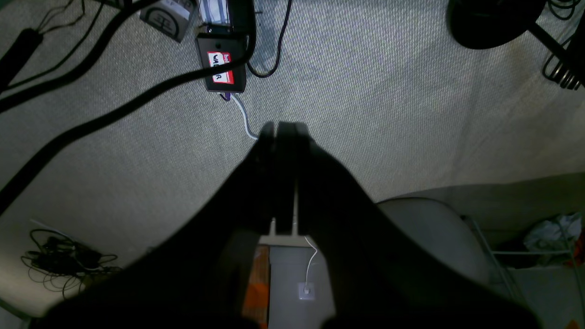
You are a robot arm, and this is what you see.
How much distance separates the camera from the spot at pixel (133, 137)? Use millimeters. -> Roughly 516mm from the viewpoint.
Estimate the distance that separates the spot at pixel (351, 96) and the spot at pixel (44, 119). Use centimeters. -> I get 58.0cm.
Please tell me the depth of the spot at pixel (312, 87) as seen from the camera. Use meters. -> Around 0.475m.
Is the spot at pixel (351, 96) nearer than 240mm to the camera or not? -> no
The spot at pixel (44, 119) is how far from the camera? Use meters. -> Roughly 0.473m.
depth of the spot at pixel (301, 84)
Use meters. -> It's roughly 0.471m from the lens.
